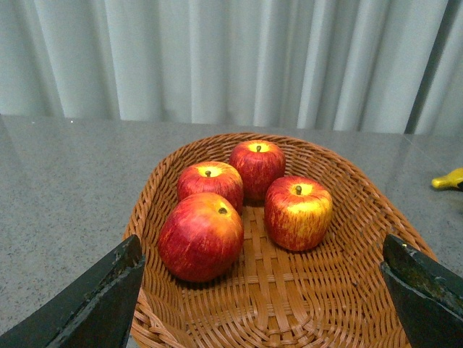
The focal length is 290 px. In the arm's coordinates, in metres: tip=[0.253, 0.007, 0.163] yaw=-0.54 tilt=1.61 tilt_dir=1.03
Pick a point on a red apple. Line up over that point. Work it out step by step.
Red apple: at (218, 177)
Spot straight below the gripper: below the image
Error right in the image ≈ -0.019 m
Error up in the image ≈ 0.181 m
Image right, in the arm's axes = (cos(yaw), sin(yaw)) = (cos(-0.54), sin(-0.54)) = (0.858, -0.514)
Image up, in the arm's axes = (-sin(yaw), cos(yaw)) = (0.514, 0.858)
Move = error right · image right + error up · image up = -0.019 · (0.858, -0.514) + 0.181 · (0.514, 0.858) = (0.077, 0.165) m
Goal = tip + move = (0.253, 0.007) + (0.077, 0.165) = (0.330, 0.172) m
Distance to move = √(0.077² + 0.165²) = 0.182 m
Lined up to begin with (within 0.02 m)? 0.182 ≥ 0.02, so no
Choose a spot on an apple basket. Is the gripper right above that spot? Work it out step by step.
Apple basket: at (322, 296)
Spot straight below the gripper: below the image
Error right in the image ≈ 0.076 m
Error up in the image ≈ 0.093 m
Image right, in the arm's axes = (cos(yaw), sin(yaw)) = (cos(-0.54), sin(-0.54)) = (0.858, -0.514)
Image up, in the arm's axes = (-sin(yaw), cos(yaw)) = (0.514, 0.858)
Move = error right · image right + error up · image up = 0.076 · (0.858, -0.514) + 0.093 · (0.514, 0.858) = (0.113, 0.041) m
Goal = tip + move = (0.253, 0.007) + (0.113, 0.041) = (0.366, 0.048) m
Distance to move = √(0.113² + 0.041²) = 0.120 m
Lined up (within 0.02 m)? 0.120 ≥ 0.02, so no
